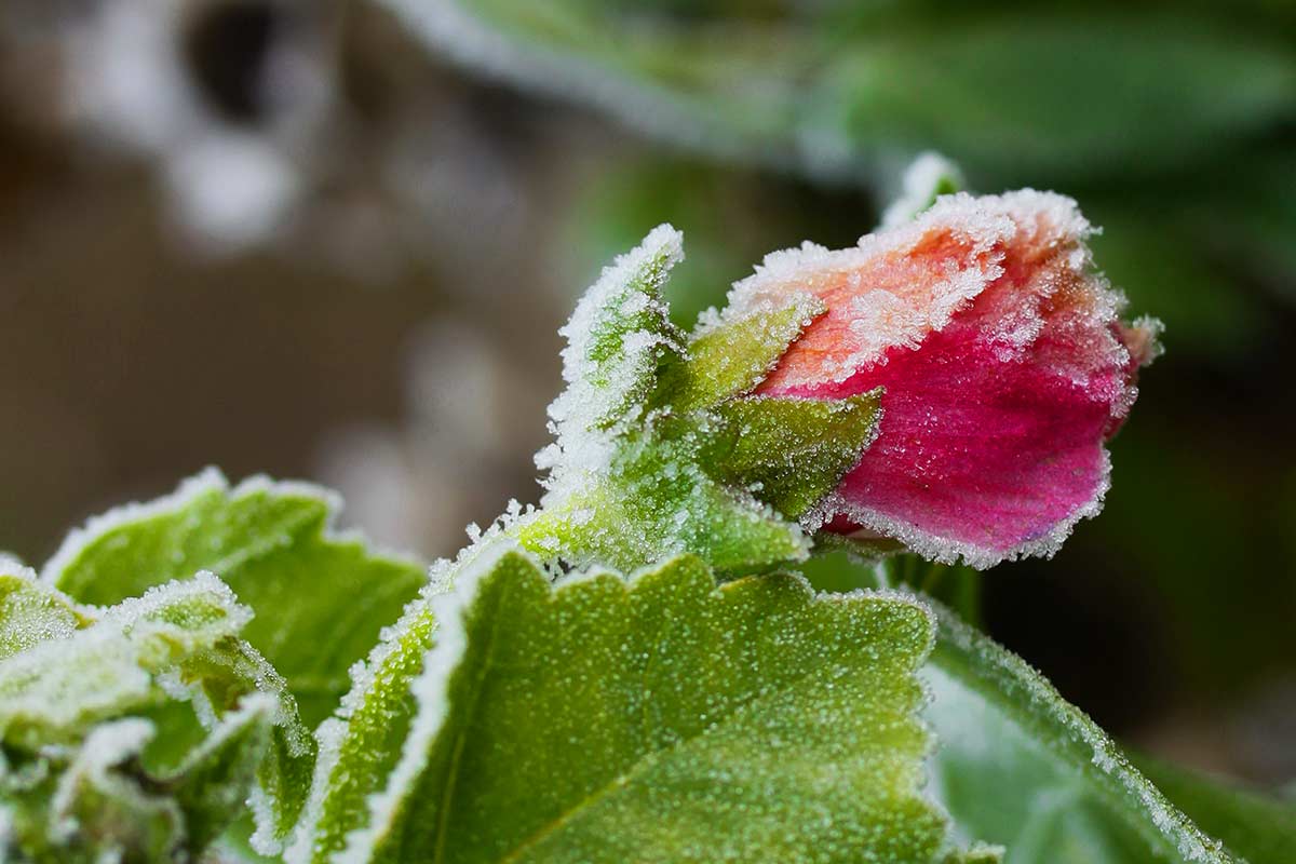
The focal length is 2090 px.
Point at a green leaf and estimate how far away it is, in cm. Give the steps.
Location: (259, 569)
Endpoints: (72, 532), (400, 612)
Size in the image = √((400 - 72)² + (612 - 532)²) = 338 px
Actual size ≈ 2.2 cm
Depth = focal length · actual size / size in the image = 2090 · 2.2 / 338 = 13.6 cm
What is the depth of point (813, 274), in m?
0.12
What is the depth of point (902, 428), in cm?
11.3
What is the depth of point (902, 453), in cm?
11.3
